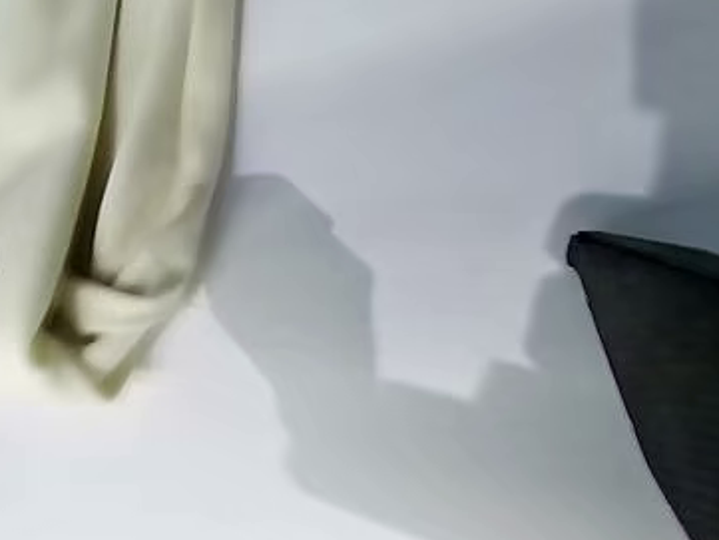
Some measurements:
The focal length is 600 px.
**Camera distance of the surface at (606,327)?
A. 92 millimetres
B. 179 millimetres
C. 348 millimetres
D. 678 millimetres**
A. 92 millimetres

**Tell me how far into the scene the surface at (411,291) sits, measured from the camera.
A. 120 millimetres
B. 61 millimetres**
A. 120 millimetres

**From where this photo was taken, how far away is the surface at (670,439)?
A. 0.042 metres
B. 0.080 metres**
B. 0.080 metres

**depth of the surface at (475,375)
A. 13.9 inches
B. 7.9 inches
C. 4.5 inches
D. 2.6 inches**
C. 4.5 inches

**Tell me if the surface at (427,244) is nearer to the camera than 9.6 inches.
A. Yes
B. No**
A. Yes

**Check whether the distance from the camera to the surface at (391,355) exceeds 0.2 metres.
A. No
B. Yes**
A. No

